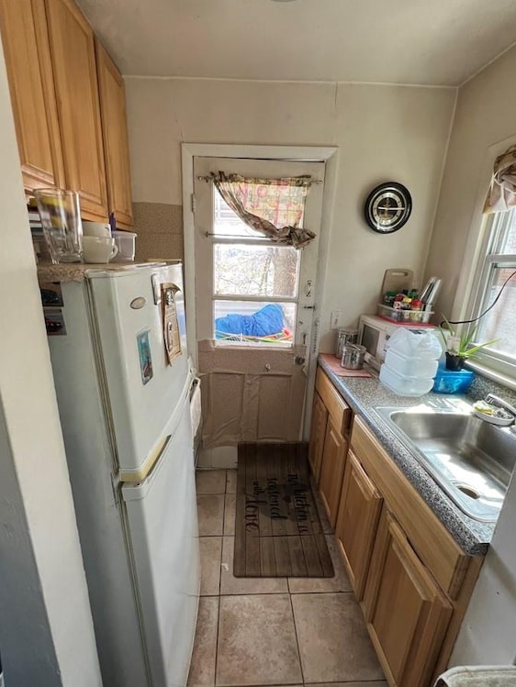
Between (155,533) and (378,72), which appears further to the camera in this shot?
(378,72)

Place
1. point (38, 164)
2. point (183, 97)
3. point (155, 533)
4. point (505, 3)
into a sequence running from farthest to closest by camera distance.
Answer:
point (183, 97)
point (505, 3)
point (38, 164)
point (155, 533)

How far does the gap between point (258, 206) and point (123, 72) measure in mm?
989

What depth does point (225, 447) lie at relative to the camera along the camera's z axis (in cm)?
231

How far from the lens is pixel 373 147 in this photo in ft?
6.26

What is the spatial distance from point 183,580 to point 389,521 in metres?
0.77

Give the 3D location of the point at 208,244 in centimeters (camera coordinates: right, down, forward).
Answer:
(-31, -62, 199)

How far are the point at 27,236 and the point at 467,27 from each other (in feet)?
6.20

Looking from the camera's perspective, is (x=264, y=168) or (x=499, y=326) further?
(x=264, y=168)

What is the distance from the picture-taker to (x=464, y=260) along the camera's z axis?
5.73 ft

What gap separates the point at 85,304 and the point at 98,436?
296mm

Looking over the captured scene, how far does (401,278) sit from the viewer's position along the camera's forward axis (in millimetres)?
2092

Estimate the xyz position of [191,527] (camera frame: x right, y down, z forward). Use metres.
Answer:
(-0.26, 0.73, 1.20)

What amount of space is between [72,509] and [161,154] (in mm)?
1911

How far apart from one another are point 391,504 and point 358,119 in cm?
202

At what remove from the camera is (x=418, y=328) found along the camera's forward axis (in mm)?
1694

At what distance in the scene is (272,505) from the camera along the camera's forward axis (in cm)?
201

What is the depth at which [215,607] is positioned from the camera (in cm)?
141

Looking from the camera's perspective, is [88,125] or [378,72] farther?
[378,72]

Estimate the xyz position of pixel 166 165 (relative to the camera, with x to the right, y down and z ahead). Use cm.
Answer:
(-54, -105, 189)

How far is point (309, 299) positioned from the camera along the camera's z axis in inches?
83.2

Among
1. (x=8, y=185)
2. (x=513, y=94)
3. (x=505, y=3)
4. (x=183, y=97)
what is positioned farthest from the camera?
(x=183, y=97)

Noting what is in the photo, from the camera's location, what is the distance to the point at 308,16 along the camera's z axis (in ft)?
4.31
